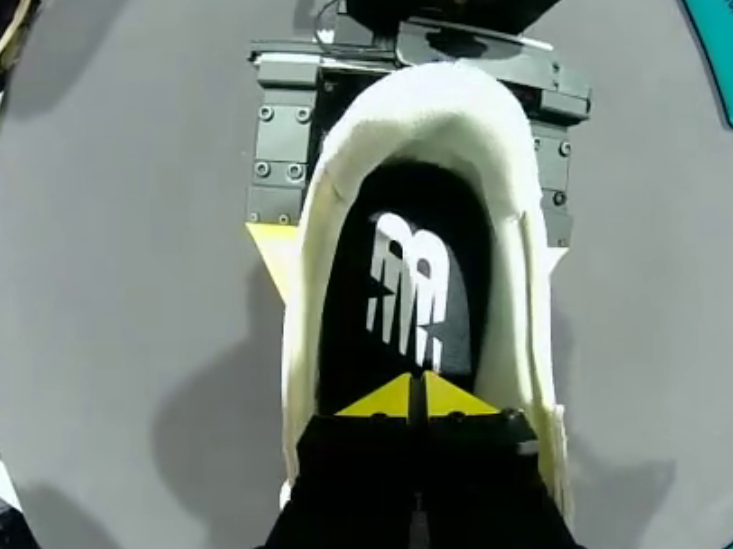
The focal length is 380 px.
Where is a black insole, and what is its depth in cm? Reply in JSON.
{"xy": [403, 309], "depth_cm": 13.8}
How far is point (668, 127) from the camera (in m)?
0.214
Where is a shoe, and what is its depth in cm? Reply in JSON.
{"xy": [423, 264], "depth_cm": 14.1}
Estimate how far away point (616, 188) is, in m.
0.203
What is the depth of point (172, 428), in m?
0.158
